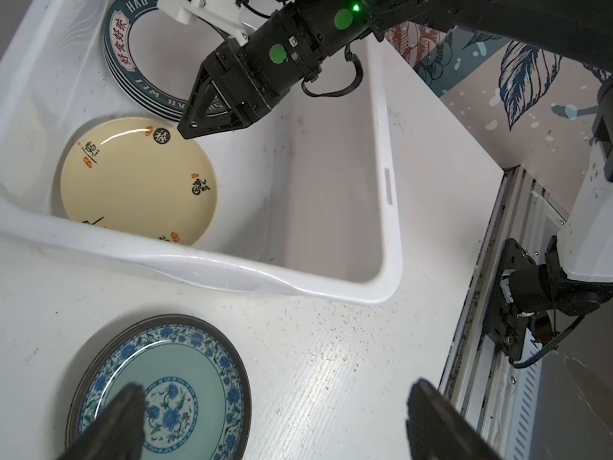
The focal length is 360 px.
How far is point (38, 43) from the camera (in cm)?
23.9
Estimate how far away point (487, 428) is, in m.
0.469
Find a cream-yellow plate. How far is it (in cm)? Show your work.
Location: (137, 175)
Opposite edges: (65, 160), (216, 191)
Size in the image = sqrt((216 - 65)**2 + (191 - 160)**2) = 154 px
Real size ~ 15.1 cm
Distance = focal length * real size / size in the image = 360 * 15.1 / 154 = 35.3 cm
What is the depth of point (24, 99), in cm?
23.0
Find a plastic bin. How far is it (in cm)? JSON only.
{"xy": [304, 226], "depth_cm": 43.1}
